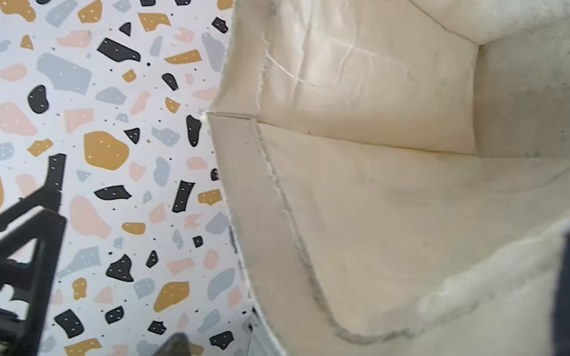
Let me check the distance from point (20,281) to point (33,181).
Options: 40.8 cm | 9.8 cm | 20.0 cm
40.8 cm
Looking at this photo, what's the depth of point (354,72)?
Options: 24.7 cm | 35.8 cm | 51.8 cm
24.7 cm
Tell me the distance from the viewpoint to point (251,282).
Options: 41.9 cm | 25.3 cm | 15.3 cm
15.3 cm
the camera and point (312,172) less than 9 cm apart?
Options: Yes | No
No
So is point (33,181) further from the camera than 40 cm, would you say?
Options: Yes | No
Yes
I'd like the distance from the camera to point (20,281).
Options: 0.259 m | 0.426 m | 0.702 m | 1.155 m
0.259 m
